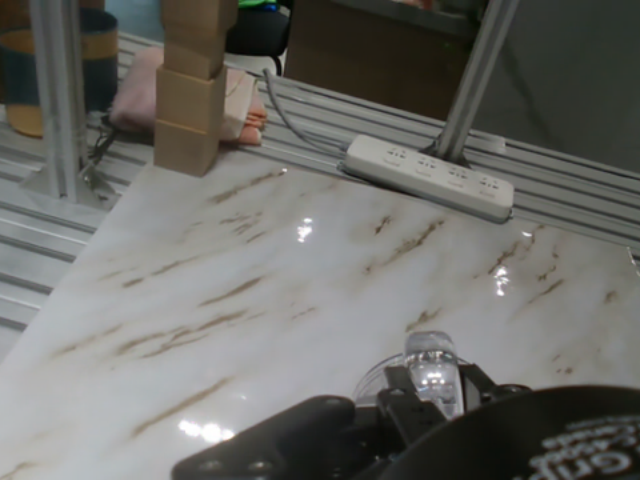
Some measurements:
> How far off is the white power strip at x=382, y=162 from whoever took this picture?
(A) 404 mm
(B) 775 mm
B
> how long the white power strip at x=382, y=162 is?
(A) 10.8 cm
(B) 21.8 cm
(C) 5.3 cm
B
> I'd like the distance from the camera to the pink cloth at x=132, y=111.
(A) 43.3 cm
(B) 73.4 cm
B
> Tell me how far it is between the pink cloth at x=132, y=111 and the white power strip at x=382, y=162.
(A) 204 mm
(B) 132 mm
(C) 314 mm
C
